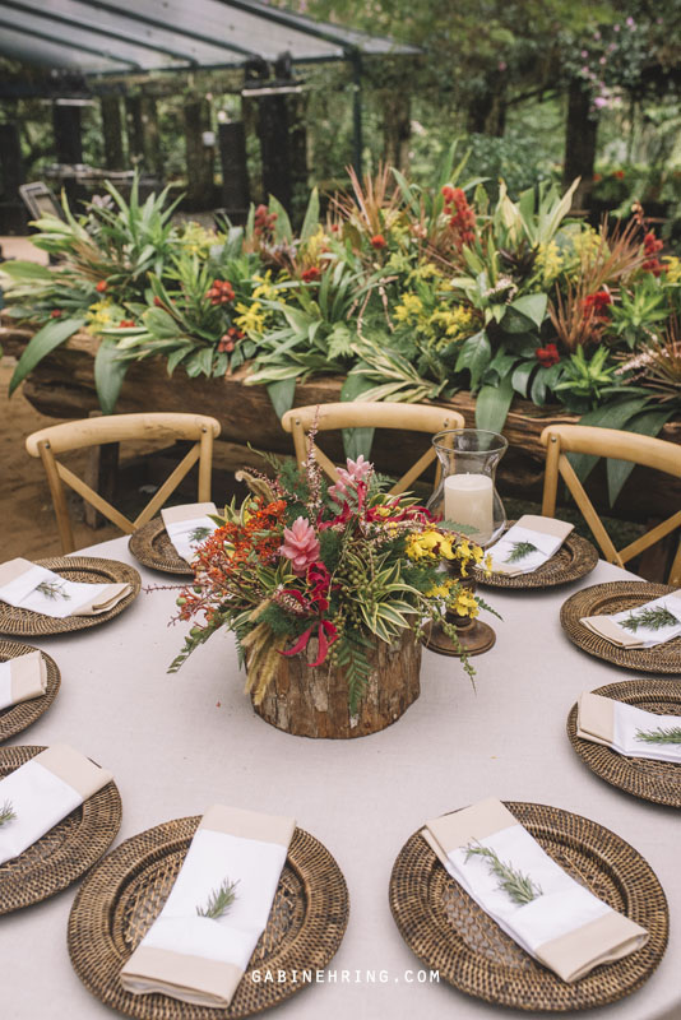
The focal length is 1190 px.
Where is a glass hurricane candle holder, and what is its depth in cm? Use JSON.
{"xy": [469, 518], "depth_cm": 186.8}
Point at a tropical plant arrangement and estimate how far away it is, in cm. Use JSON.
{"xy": [327, 574], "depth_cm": 158.2}
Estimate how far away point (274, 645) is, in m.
1.57
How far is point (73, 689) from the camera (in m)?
1.80
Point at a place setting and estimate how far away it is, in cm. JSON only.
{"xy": [529, 905], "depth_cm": 136.5}
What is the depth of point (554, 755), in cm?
162.5
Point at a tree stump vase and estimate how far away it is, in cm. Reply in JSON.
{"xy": [329, 692], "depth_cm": 163.2}
